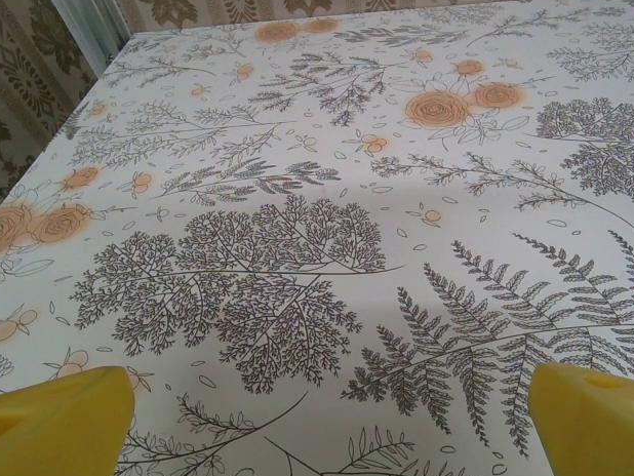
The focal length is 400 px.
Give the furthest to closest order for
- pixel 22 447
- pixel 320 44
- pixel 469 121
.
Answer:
pixel 320 44
pixel 469 121
pixel 22 447

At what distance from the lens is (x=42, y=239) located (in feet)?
0.754

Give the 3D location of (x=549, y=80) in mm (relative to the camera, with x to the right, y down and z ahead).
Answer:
(157, -106, 265)

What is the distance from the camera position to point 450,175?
0.723 feet

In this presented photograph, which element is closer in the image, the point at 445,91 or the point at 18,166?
the point at 445,91

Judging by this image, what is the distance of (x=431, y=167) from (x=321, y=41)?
7.08 inches

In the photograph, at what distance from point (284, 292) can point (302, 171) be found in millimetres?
83

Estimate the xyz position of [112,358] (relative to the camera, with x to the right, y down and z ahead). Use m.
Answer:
(-0.091, 0.053, 0.177)

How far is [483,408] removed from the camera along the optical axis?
14.5 cm

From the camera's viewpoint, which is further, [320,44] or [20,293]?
[320,44]

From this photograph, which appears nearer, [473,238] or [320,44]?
[473,238]

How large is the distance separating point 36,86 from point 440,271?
1.269ft

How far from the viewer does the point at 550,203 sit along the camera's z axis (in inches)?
7.86

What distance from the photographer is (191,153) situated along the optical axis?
26.3 cm

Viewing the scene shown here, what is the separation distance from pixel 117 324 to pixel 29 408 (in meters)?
0.123

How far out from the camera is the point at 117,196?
0.804 feet

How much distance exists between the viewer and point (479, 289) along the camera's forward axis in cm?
17.5

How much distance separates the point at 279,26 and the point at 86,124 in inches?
7.45

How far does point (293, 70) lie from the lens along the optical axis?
1.030 ft

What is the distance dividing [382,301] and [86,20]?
1.381ft

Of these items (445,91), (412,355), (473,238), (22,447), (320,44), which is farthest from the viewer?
(320,44)

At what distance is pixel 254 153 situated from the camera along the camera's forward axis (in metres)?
0.254

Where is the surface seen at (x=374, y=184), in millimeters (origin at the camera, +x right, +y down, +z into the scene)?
(33, -30, 224)
